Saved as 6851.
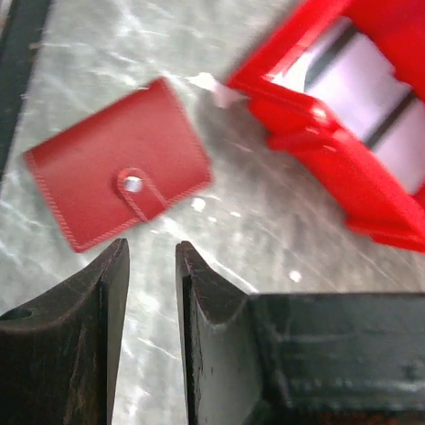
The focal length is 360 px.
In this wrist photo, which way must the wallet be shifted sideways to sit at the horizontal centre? Right.
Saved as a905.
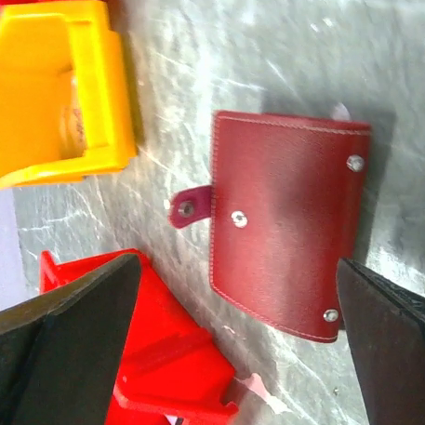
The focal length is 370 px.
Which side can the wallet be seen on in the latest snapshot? Right.
